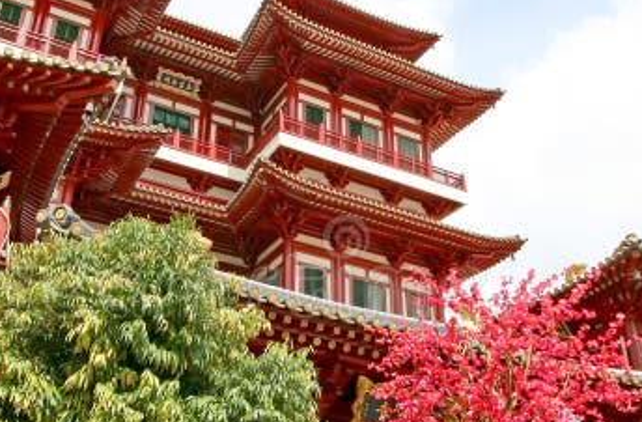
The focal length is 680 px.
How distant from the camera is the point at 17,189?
12.1 m

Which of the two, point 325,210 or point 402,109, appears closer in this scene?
point 325,210

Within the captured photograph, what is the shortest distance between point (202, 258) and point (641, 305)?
56.4 ft

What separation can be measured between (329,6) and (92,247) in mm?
21033

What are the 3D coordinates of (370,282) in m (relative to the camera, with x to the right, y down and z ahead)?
(1.37, 2.16, 20.49)

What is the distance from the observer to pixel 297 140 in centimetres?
2131

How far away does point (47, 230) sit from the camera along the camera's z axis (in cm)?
766

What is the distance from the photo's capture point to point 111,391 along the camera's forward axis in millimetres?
4238

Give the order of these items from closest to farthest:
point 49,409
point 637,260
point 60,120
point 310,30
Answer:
1. point 49,409
2. point 60,120
3. point 637,260
4. point 310,30

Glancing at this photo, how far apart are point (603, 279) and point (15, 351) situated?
17.3 m

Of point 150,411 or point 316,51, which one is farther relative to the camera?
point 316,51

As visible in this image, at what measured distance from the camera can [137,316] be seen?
4.68m

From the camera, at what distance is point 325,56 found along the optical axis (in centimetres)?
2278

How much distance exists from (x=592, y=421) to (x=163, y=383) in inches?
424

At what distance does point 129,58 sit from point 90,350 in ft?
62.9

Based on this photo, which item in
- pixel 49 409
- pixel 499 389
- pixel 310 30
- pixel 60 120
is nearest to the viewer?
pixel 49 409

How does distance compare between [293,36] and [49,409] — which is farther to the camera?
[293,36]

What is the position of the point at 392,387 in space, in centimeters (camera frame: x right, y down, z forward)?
(76, 196, 760)

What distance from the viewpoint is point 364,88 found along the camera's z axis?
79.9 feet

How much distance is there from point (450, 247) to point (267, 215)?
18.9ft

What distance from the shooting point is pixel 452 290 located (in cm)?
799

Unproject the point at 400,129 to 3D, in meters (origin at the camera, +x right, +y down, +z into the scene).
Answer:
(2.65, -2.79, 24.96)

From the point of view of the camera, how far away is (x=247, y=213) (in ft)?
65.0
